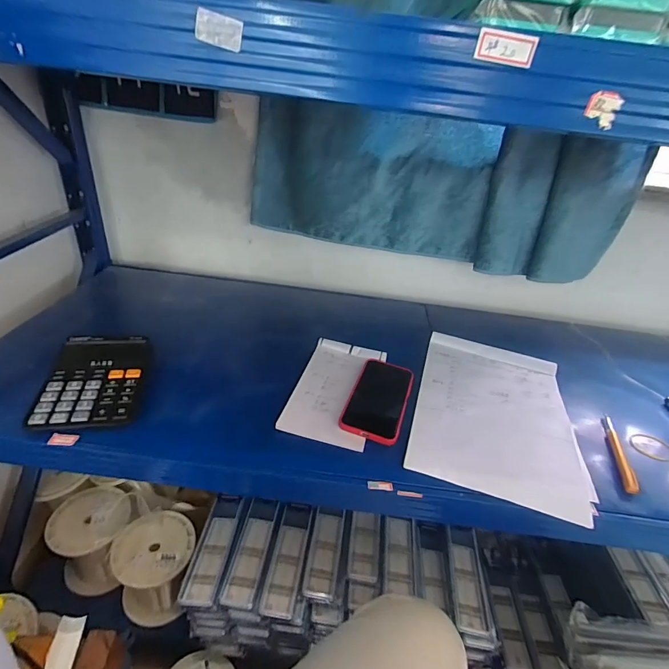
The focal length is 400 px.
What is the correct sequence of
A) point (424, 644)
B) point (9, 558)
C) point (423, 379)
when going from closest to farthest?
point (424, 644)
point (423, 379)
point (9, 558)

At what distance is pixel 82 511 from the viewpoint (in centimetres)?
75.4

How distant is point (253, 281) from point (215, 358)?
0.385 meters

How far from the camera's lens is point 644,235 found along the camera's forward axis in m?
1.049

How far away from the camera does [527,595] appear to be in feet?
2.787

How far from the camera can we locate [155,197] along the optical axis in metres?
0.874

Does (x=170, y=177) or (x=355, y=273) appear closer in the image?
(x=170, y=177)

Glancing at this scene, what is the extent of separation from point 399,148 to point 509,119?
0.475 metres

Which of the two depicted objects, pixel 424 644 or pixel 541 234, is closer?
pixel 424 644

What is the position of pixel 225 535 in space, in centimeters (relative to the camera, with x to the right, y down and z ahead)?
(-19.9, 36.7, 72.5)

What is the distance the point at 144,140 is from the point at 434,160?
576mm

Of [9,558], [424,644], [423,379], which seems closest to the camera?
[424,644]

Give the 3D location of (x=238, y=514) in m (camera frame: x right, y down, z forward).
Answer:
(-0.180, 0.337, 0.744)

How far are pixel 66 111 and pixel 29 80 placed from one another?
62mm

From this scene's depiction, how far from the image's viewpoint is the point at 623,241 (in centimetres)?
113.1

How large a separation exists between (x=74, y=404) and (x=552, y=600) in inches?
38.19

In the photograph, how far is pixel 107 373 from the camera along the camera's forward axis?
1.775 feet

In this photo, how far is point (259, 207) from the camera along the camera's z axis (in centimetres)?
84.8

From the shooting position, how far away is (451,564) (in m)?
0.747

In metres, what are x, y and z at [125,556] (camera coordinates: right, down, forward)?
(-0.365, 0.388, 0.692)

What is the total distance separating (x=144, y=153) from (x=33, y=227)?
0.254 m

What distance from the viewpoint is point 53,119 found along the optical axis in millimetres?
722
